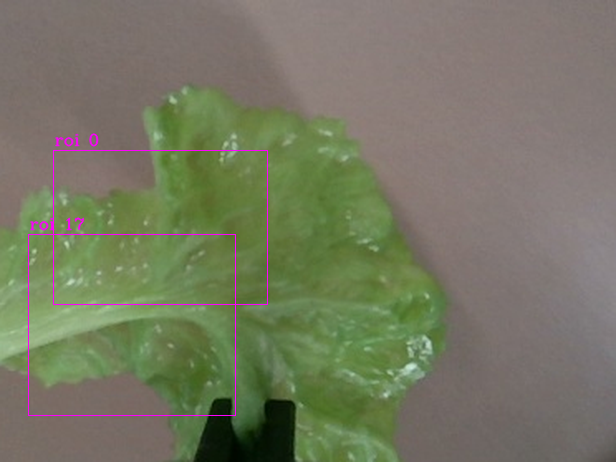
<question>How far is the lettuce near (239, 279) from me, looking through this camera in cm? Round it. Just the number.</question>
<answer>15</answer>
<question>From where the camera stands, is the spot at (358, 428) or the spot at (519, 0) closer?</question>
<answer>spot at (358, 428)</answer>
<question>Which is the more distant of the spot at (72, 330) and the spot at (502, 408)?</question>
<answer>spot at (502, 408)</answer>
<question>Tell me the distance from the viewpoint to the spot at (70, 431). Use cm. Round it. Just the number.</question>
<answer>33</answer>
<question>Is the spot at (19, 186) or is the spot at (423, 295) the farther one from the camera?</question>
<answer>spot at (19, 186)</answer>
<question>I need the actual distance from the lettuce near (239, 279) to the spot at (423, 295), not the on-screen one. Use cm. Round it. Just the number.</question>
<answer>5</answer>
